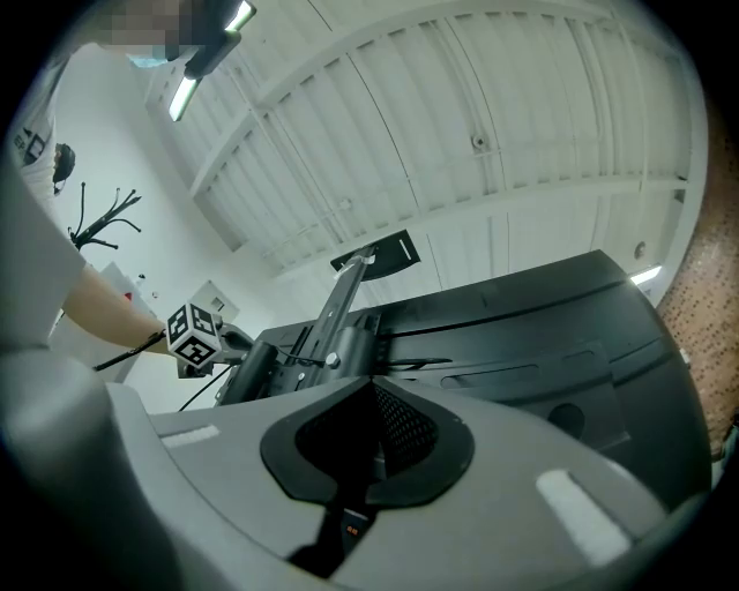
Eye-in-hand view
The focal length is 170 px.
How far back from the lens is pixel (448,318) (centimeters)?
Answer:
28.7cm.
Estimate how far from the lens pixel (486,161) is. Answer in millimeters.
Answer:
985mm.
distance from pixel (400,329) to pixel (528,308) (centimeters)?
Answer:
22.1cm.
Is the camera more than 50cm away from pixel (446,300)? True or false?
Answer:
False.
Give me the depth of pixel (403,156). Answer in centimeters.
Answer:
111.4cm.
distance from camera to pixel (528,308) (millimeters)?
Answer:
213mm.
